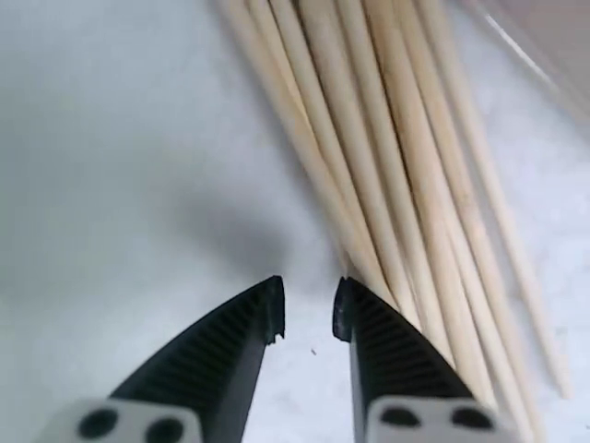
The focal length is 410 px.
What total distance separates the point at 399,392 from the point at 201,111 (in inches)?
4.19

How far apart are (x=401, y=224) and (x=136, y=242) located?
0.096 meters

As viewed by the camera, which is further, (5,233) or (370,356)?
(5,233)

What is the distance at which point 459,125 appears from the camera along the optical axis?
14.5 centimetres

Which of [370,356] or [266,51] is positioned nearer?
[370,356]

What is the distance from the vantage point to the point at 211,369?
0.094 metres

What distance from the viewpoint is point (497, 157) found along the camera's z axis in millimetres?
151

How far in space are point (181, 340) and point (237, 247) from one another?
0.191 feet

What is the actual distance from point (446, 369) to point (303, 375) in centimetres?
9.6

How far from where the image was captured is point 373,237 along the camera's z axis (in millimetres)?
146

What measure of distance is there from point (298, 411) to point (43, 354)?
0.107m

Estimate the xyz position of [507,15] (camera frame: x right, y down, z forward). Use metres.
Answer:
(0.065, -0.067, 0.134)

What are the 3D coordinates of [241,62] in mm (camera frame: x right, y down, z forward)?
(-21, -53, 138)

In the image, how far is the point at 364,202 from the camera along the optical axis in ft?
0.479

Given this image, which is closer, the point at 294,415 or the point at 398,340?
the point at 398,340

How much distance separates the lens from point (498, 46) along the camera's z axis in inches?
5.44

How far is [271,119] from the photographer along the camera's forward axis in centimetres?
14.5

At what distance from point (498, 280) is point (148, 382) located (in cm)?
12.1

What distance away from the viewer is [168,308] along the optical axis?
0.162 m

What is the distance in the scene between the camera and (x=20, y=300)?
15.6 cm

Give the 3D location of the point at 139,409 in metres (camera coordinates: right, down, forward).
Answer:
(-0.031, 0.035, 0.077)
